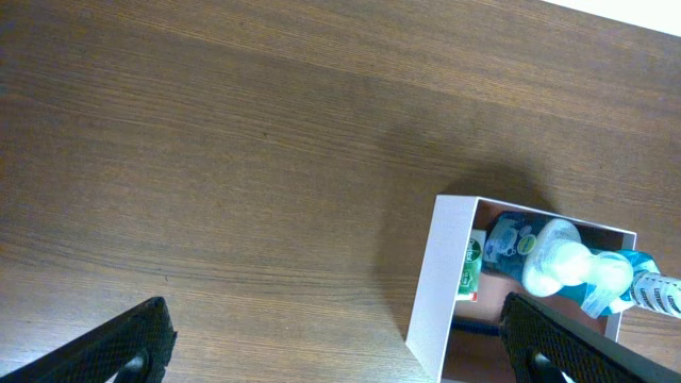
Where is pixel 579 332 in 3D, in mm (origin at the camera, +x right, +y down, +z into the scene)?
(49, 29, 70)

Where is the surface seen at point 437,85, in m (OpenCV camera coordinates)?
(0.119, -0.133, 0.429)

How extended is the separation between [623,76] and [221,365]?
0.638 meters

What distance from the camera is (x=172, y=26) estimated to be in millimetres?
383

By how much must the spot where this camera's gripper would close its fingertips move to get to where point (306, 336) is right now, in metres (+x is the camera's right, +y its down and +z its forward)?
(-0.041, 0.137, 0.312)

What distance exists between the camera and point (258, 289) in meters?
0.398

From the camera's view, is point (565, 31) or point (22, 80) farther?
point (565, 31)

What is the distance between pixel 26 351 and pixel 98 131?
0.245 meters

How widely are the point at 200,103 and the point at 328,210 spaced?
18.8 centimetres

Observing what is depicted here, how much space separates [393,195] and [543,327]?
1.133ft

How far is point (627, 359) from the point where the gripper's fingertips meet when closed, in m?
0.062

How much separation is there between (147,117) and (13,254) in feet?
0.653

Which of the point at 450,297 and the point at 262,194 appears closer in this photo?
the point at 450,297

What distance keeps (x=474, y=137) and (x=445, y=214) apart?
11.4 cm

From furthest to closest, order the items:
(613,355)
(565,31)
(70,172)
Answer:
1. (565,31)
2. (70,172)
3. (613,355)

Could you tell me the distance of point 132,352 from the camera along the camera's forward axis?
0.254 feet

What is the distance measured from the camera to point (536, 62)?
17.70 inches

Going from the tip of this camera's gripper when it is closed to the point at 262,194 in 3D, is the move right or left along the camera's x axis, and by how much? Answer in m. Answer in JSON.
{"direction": "left", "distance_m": 0.091}

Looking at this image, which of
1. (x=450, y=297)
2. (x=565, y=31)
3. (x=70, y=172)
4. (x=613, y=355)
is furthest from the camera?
(x=565, y=31)

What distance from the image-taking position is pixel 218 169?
39.1 cm

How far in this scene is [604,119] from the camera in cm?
46.5

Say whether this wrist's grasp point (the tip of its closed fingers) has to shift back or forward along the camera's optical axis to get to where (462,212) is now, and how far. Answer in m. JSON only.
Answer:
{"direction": "forward", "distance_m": 0.263}

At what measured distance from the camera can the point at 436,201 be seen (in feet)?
1.398

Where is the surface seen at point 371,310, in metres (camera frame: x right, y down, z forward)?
(0.036, 0.143, 0.418)

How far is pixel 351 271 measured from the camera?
0.414 m

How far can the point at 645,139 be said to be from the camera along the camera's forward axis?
1.558 ft

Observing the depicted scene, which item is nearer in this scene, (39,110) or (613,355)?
(613,355)
